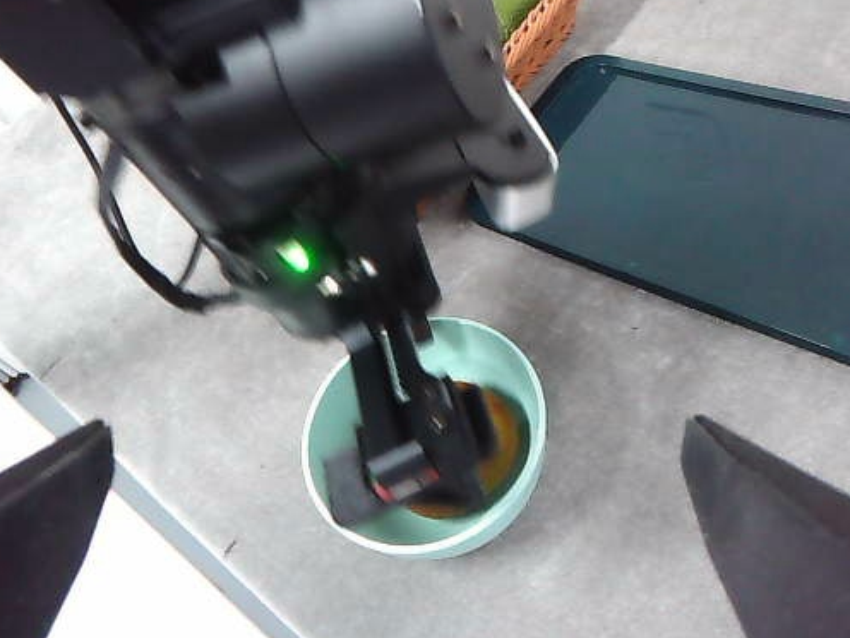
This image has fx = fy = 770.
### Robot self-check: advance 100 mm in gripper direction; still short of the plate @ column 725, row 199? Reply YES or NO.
YES

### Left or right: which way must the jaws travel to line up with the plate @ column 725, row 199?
right

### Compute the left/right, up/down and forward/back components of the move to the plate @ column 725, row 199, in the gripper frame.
right: 188 mm / down: 59 mm / forward: 323 mm

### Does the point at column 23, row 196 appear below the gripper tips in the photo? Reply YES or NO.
NO

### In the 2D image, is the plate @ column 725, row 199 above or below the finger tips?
above

